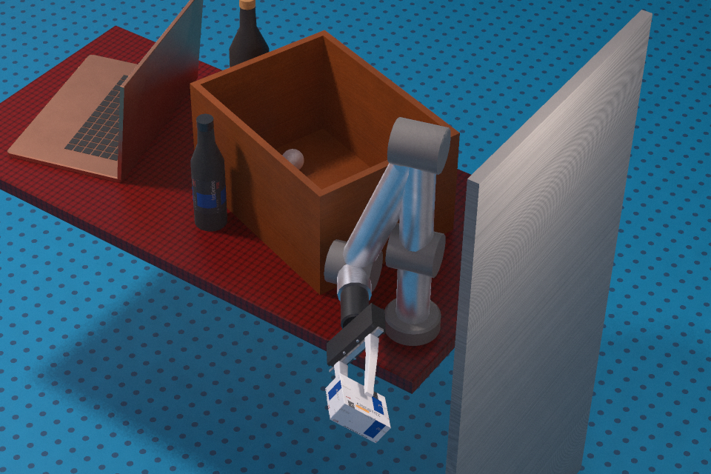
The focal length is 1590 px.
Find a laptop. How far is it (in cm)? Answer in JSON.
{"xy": [94, 101], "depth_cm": 316.7}
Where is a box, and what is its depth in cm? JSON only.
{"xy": [357, 408], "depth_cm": 238.8}
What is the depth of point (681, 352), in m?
3.59
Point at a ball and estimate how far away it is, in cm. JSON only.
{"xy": [294, 158], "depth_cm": 298.8}
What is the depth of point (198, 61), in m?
3.21
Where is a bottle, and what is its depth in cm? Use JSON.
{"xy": [208, 178], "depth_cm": 280.6}
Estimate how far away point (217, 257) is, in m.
2.83
